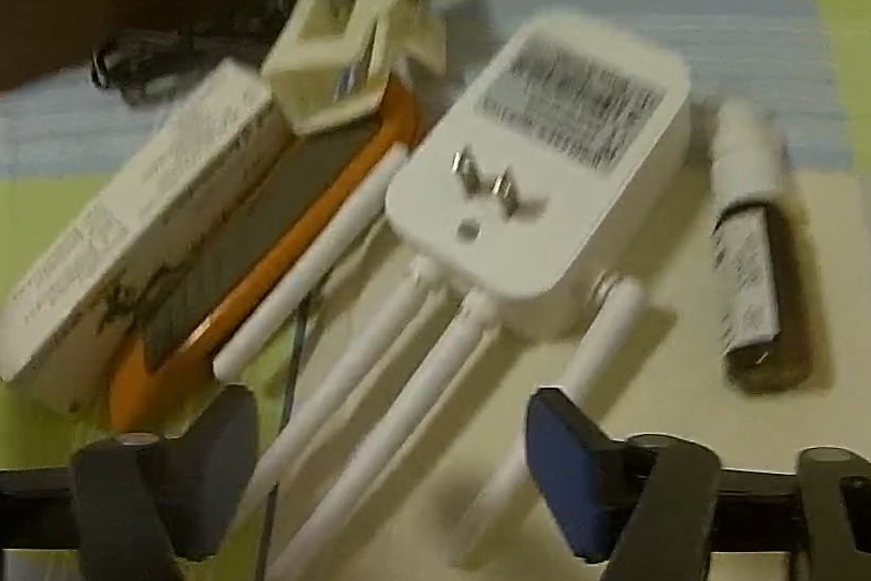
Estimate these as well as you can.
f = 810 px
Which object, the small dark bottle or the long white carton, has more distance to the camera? the long white carton
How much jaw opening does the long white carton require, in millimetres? approximately 36 millimetres
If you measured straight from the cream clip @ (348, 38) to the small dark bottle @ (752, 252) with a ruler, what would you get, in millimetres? approximately 136 millimetres
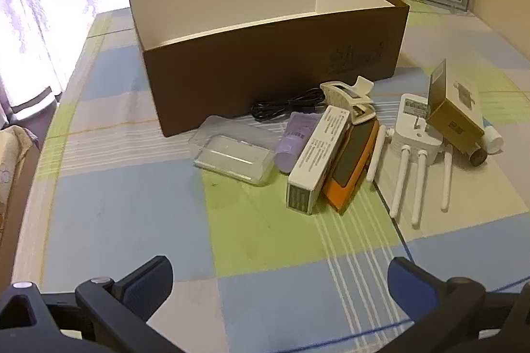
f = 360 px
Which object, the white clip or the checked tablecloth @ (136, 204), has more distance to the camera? the white clip
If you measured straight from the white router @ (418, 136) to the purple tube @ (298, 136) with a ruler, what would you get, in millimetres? approximately 133 millimetres
